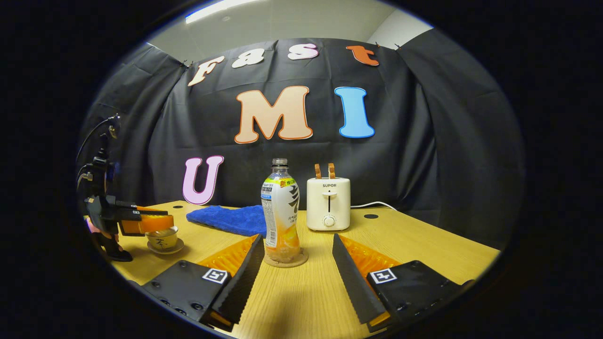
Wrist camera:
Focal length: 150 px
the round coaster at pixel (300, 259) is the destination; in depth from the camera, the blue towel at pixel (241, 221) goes closer
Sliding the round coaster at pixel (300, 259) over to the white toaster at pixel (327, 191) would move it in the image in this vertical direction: up.
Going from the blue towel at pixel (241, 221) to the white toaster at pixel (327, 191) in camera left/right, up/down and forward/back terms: 24.7cm to the right, 10.9cm up and 0.5cm back.
